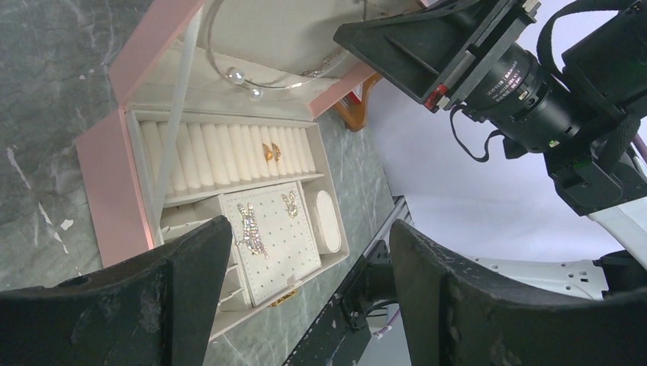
(1) Which of these two is further from the camera: the surface at column 302, row 184, the surface at column 42, row 148?
Solution: The surface at column 302, row 184 is the more distant one.
(2) The surface at column 487, row 129 and the surface at column 374, row 278: which of them is farther from the lens?
Solution: The surface at column 487, row 129 lies farther out.
(3) Is it more than 20 inches from the camera to the surface at column 301, row 173? Return a boolean.
Solution: false
(4) What's the depth of the surface at column 254, row 210 in this frame, in inches?
Solution: 11.8 inches, roughly.
